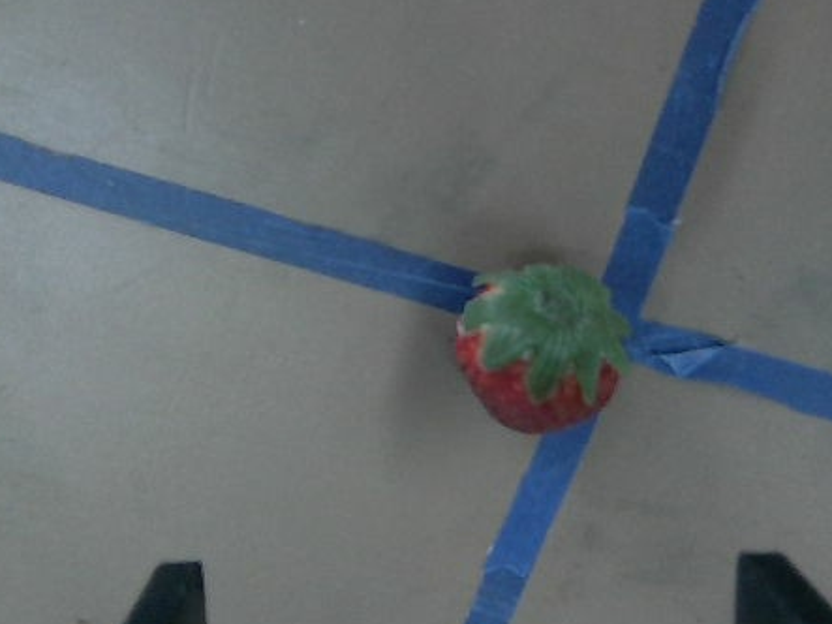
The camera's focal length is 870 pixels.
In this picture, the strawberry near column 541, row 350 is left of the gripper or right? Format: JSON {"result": "right"}
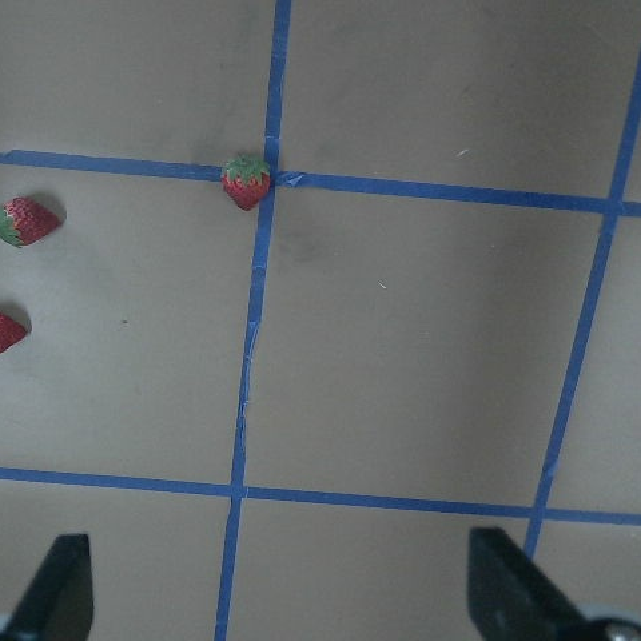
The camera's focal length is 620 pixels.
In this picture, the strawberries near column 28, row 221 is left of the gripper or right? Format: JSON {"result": "left"}
